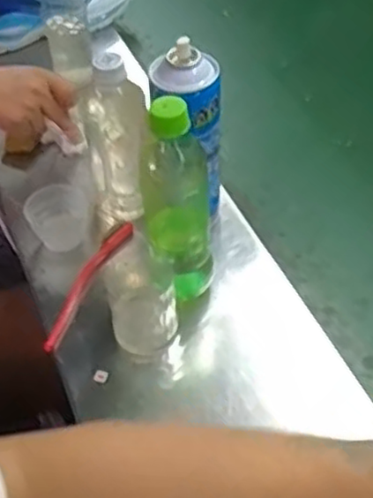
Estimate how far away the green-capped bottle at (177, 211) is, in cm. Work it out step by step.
Opposite edges: (169, 95), (181, 300)
Actual size ~ 18.2 cm
Size in the image = sqrt((181 - 169)**2 + (300 - 95)**2) = 205 px
Focal length ~ 700 px
Distance from the camera = focal length * actual size / size in the image = 700 * 18.2 / 205 = 62.1 cm
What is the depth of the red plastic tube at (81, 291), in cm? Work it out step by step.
Opposite edges: (129, 222), (43, 349)
Actual size ~ 15.5 cm
Size in the image = sqrt((129 - 43)**2 + (349 - 222)**2) = 153 px
Distance from the camera = focal length * actual size / size in the image = 700 * 15.5 / 153 = 70.9 cm
